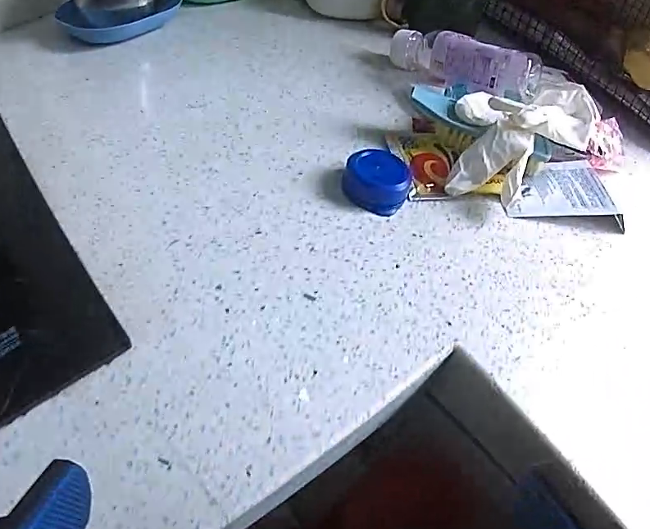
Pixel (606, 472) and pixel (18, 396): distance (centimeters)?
30.2 centimeters
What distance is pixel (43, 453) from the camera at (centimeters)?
18.7 centimeters
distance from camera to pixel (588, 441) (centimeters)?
23.2 centimeters
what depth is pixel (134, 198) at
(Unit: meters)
0.291 meters
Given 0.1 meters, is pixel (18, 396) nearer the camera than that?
Nope
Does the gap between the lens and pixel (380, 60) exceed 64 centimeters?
Nope
